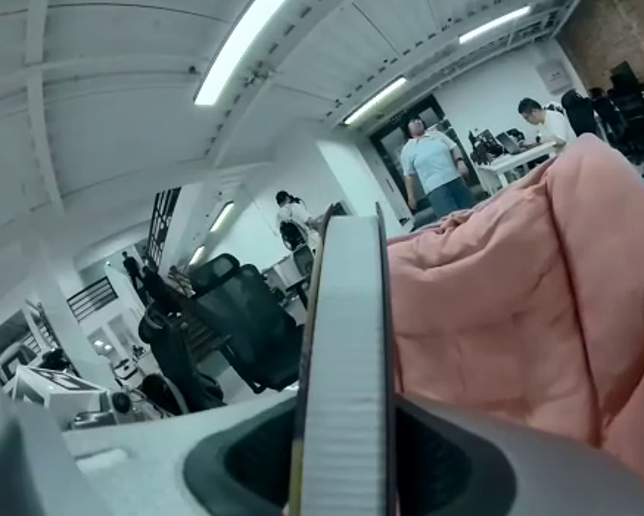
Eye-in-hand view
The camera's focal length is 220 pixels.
1. How far back from the lens is pixel (255,199)? Reply in plain English.
4.59 m, roughly.
2. I'd like the distance from the camera to pixel (460,227). Reply in plain English.
The depth is 0.37 m.
3. Pixel (428,89) from pixel (240,196), distance? Reply in plain English.
Close to 4.48 m.
4. If I drew a straight line from pixel (460,227) to pixel (333,100), how long would it be? Reply in plain English.
Roughly 4.13 m in a straight line.
5. What's farther from the viewpoint: pixel (240,196) or pixel (333,100)? Reply in plain English.
Pixel (240,196) is further.
6. camera to pixel (354,428) longer than camera to pixel (289,161)?
no
7. Give me the range from the camera to pixel (428,89). Reply in plain English.
That's 3.71 m.
8. How much is the distance from pixel (354,428) to pixel (289,161)? Reply in plain English.
Roughly 4.25 m in a straight line.
